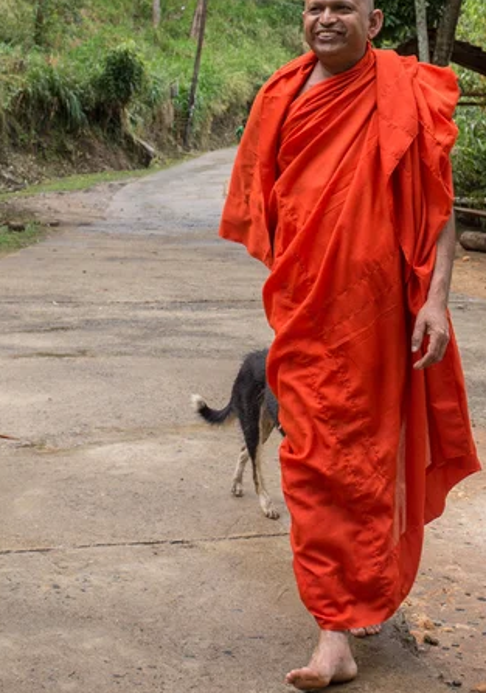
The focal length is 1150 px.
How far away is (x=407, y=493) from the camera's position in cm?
342

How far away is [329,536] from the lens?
3.28 metres

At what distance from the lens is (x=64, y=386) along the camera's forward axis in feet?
23.4

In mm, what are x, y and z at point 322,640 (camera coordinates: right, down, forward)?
(226, 840, 3311)

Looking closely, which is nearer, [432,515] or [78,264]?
[432,515]

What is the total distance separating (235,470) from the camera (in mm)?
5406

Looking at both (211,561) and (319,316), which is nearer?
(319,316)

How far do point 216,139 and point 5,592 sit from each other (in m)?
40.3

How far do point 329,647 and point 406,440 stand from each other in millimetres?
633

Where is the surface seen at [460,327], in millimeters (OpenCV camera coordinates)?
(1828, -163, 9702)

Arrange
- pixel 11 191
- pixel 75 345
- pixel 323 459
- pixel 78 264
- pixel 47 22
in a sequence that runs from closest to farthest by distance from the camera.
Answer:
pixel 323 459
pixel 75 345
pixel 78 264
pixel 11 191
pixel 47 22

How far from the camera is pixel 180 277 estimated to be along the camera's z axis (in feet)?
42.3

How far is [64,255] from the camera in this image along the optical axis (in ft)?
47.6

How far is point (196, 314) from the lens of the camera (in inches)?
404

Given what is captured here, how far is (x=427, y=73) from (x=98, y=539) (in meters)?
2.12

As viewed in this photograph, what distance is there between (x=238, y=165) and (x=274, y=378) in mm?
729

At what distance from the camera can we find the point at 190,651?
347cm

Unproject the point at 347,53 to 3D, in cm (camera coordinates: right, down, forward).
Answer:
(32, -90, 351)

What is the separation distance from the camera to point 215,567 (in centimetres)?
416

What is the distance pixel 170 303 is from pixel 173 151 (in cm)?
2726

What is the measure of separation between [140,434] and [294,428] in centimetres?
276

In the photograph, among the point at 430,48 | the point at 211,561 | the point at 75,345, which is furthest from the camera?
the point at 430,48
